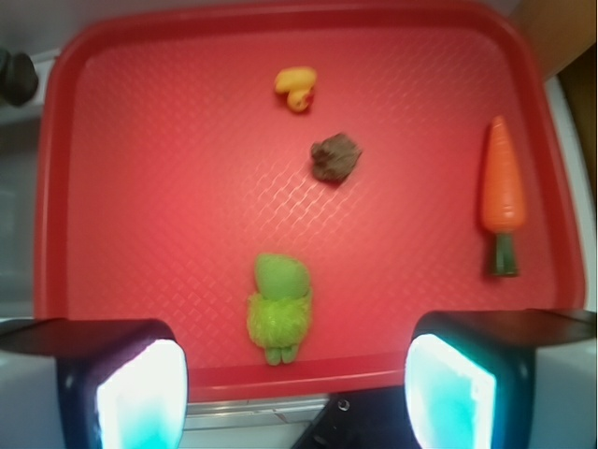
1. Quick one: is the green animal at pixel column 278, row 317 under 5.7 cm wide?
yes
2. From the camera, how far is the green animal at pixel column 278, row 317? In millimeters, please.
Somewhere near 192 mm.
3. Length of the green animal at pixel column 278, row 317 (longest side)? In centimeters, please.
I'd put the green animal at pixel column 278, row 317 at 8 cm.
